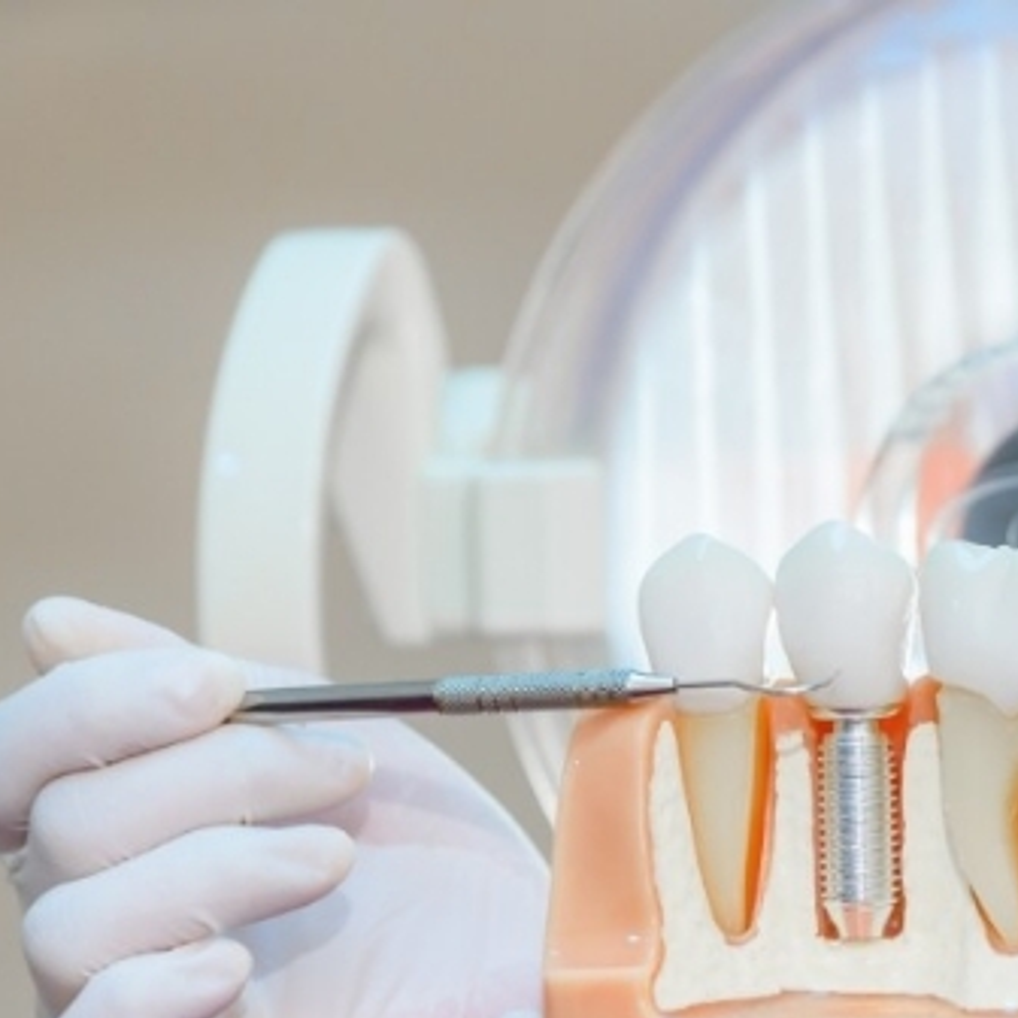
What is the depth value of the yellow tooth root at pixel (728, 807)?
A: 563mm
B: 1012mm
C: 174mm
D: 313mm
Answer: A
What's the yellow tooth root at pixel (728, 807)'s width?
A: 11mm
B: 22mm
Answer: A
how far is it the dental model at pixel (892, 852) to the yellow tooth root at pixel (728, 807)
A: 51mm
B: 5mm
C: 24mm
D: 11mm
Answer: C
Give me the range from the camera to the metal dental instrument at pixel (486, 695).
A: 203mm
B: 339mm
C: 567mm
Answer: C
